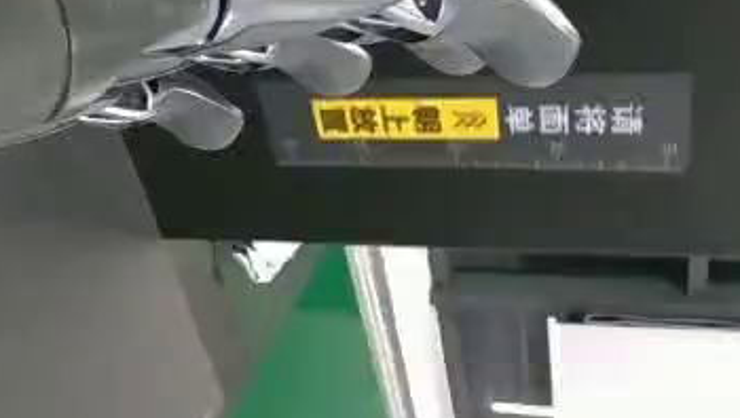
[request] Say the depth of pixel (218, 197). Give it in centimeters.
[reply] The camera is 48.5 cm from pixel (218, 197).
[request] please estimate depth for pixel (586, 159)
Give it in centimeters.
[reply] Pixel (586, 159) sits about 41.1 cm away.
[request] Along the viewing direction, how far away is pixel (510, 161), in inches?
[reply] Approximately 16.7 in.
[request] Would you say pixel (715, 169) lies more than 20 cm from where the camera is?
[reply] Yes
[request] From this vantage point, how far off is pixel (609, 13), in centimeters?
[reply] Somewhere near 37.3 cm.
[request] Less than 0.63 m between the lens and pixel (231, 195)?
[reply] Yes
